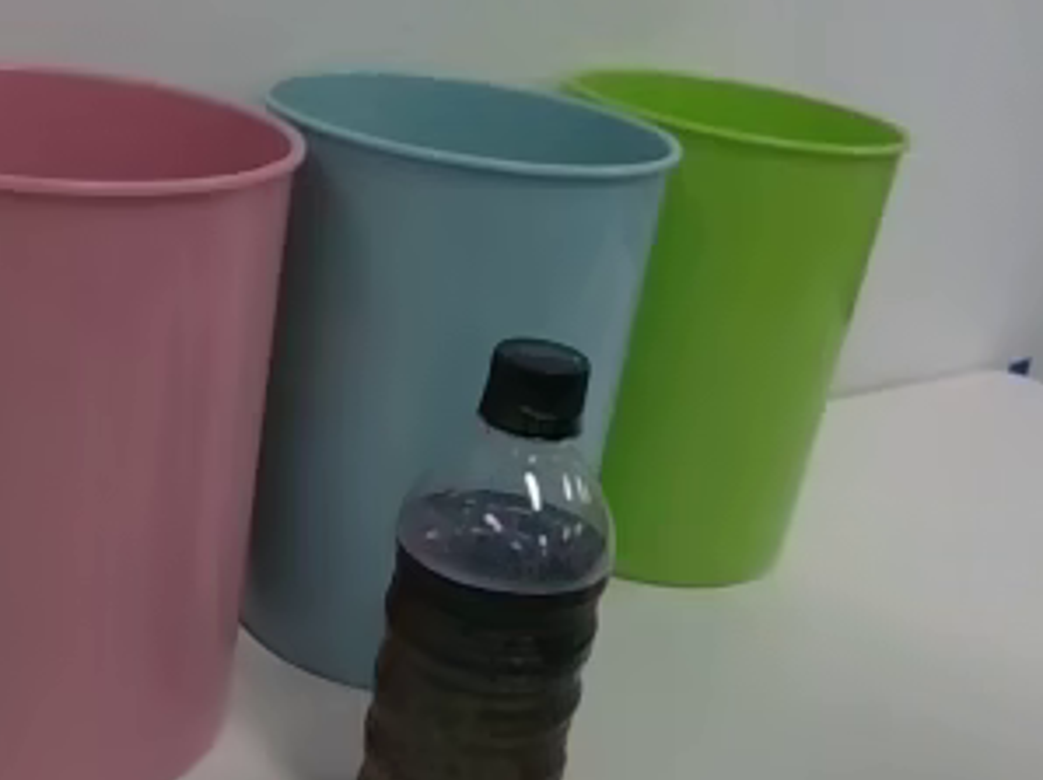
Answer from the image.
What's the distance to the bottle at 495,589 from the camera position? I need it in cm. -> Roughly 41.0 centimeters from the viewpoint.
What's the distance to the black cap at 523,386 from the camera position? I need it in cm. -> Roughly 40.2 centimeters from the viewpoint.
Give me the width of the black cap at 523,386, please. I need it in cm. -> Maybe 2.9 centimeters.
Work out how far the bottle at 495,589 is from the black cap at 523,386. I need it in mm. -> 61 millimeters or so.
